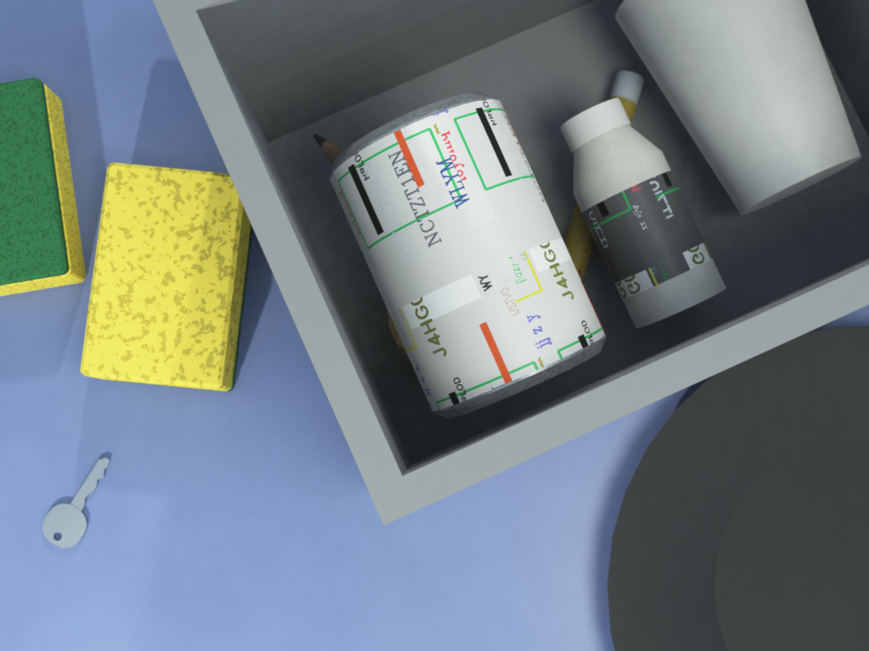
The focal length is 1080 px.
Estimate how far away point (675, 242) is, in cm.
48.1
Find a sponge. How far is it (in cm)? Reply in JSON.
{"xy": [168, 279], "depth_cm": 50.1}
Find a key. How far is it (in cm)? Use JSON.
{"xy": [72, 512], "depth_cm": 52.1}
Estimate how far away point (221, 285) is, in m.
0.501
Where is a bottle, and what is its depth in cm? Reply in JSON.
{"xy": [638, 216], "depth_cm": 48.1}
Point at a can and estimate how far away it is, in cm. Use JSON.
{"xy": [466, 253], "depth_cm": 39.1}
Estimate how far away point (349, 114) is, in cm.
54.2
